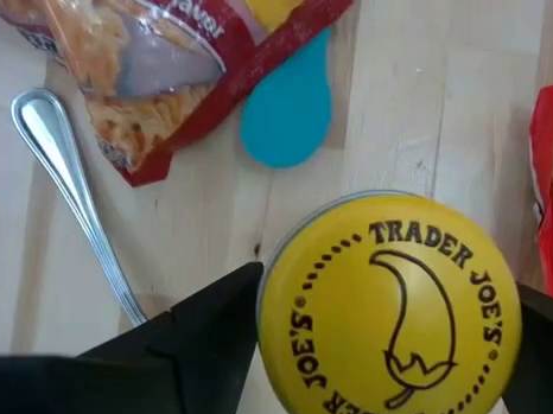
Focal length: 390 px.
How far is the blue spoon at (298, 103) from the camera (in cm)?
17.1
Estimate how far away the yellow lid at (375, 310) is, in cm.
7.4
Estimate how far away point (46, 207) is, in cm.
16.6
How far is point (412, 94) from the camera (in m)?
0.178
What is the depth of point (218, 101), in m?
0.155
